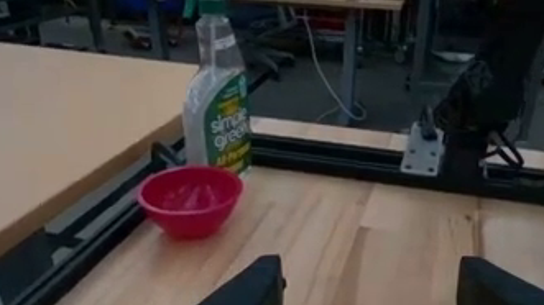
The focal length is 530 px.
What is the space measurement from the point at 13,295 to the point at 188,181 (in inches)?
8.76

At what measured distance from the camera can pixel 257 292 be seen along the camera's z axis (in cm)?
8.4

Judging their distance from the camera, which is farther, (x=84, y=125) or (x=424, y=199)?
(x=84, y=125)

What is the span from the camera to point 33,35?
12.518ft

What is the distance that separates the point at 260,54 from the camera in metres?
3.80

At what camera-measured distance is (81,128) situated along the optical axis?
0.82m

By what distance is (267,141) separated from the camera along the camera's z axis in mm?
832

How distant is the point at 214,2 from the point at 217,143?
17.2 centimetres

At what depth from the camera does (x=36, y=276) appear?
0.56 meters

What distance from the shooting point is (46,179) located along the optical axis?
0.68 metres

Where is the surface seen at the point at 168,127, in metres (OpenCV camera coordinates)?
(-0.154, -0.037, 0.837)

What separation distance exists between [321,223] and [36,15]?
352.5 centimetres

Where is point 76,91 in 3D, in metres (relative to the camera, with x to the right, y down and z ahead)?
(-0.335, -0.105, 0.977)

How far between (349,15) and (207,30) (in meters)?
2.42

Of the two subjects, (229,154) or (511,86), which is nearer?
(511,86)

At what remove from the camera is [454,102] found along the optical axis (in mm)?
680

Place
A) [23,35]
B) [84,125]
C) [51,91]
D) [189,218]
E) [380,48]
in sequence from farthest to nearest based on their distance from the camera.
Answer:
1. [380,48]
2. [23,35]
3. [51,91]
4. [84,125]
5. [189,218]
